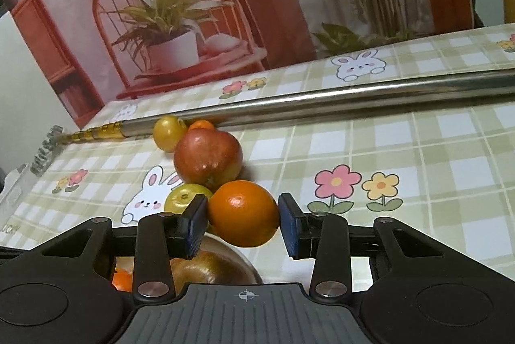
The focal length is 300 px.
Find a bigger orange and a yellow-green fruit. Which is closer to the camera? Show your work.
Bigger orange: at (242, 211), depth ≈ 12.7 cm
Yellow-green fruit: at (181, 196), depth ≈ 25.3 cm
Depths: 12.7 < 25.3
Answer: bigger orange
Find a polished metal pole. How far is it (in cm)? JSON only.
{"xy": [435, 90], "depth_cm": 25.7}
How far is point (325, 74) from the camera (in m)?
0.41
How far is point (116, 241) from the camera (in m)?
0.09
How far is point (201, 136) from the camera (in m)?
0.29
